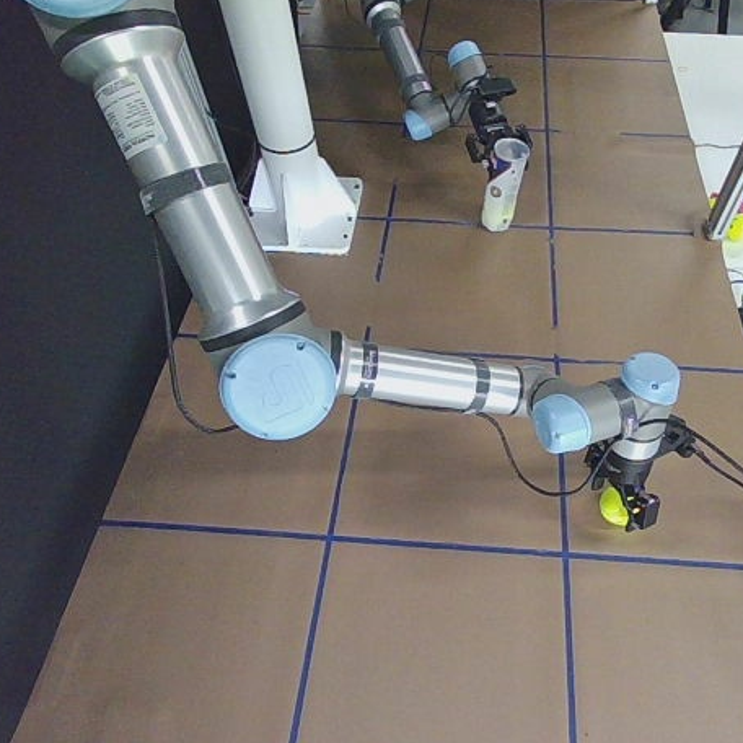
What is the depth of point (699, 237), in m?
1.443
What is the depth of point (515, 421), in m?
1.155
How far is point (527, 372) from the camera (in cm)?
89.0
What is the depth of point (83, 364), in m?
1.096
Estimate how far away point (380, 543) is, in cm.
101.6
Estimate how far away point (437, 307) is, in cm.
131.7
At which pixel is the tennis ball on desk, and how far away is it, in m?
(742, 228), 1.550 m
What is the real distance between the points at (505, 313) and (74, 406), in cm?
85.1
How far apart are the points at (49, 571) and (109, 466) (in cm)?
22.2
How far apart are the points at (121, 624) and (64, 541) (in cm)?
25.7
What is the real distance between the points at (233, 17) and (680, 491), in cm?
114.8
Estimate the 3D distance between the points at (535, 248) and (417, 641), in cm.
90.4
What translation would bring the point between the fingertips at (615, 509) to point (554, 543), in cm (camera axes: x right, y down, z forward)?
-10.1, 5.9, 0.5
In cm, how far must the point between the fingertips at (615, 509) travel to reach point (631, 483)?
12.4
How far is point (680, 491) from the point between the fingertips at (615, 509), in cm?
14.8
